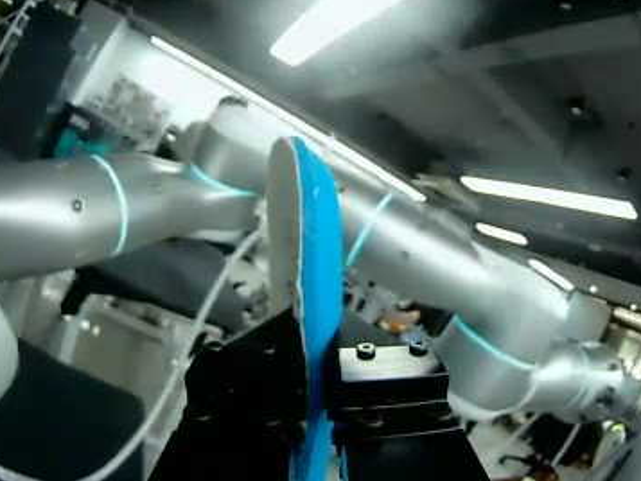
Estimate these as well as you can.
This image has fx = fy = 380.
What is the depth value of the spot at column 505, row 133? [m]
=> 3.47 m
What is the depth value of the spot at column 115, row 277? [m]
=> 1.21 m
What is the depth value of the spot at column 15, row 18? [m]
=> 2.27 m
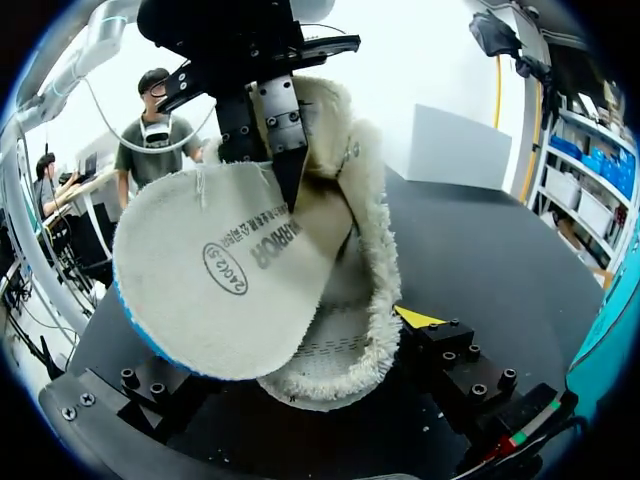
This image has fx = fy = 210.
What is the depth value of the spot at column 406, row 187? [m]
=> 0.32 m
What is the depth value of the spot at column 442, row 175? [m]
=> 0.35 m
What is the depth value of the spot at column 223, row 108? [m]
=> 0.10 m
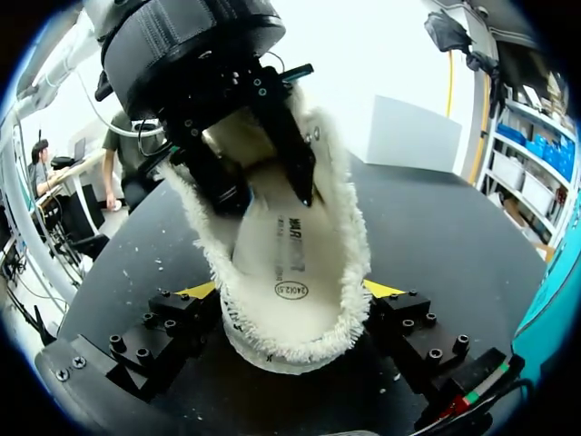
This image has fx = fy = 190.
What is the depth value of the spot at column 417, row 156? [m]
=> 0.35 m
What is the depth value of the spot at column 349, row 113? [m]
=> 0.40 m
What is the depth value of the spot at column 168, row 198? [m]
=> 0.23 m
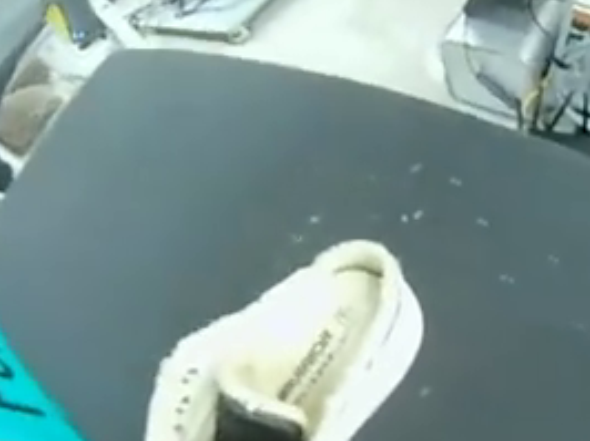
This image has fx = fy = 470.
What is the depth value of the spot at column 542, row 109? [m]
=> 0.97 m
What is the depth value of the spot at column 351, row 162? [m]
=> 0.36 m
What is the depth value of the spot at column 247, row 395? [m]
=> 0.21 m
